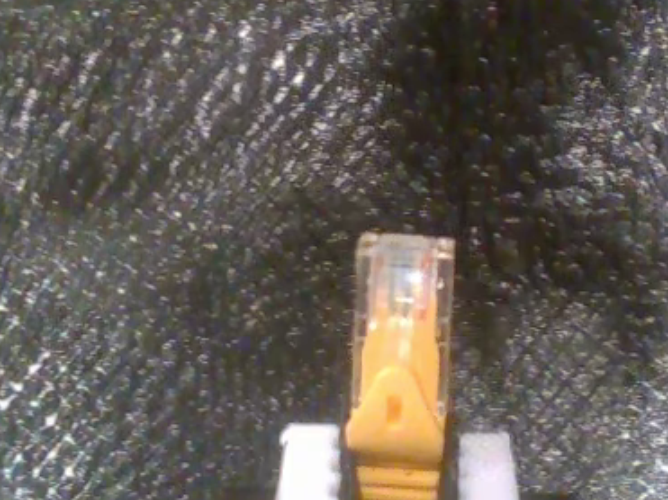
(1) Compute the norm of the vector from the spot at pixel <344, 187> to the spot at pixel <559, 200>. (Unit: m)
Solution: 0.078 m
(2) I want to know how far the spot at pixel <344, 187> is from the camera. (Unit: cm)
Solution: It's 40.2 cm away.
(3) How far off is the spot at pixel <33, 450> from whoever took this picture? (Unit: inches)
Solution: It's about 16.7 in away.
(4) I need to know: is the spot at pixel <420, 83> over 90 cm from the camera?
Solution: Nope.
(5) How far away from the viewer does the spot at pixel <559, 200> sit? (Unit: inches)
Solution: Somewhere near 15.2 in.
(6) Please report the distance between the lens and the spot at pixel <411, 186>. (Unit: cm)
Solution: I'd say 39.7 cm.
